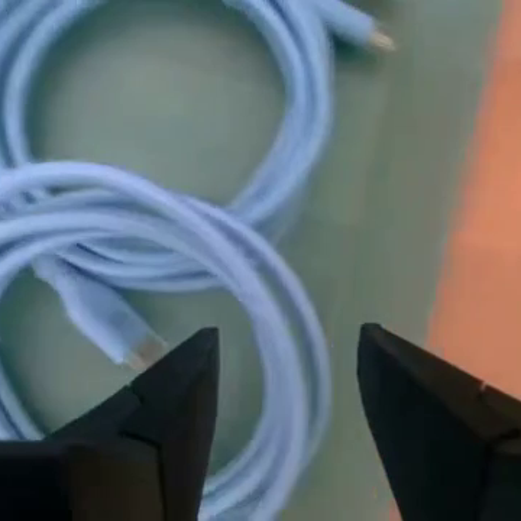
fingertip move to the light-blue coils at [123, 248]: Left by 54 millimetres, up by 0 millimetres and forward by 67 millimetres.
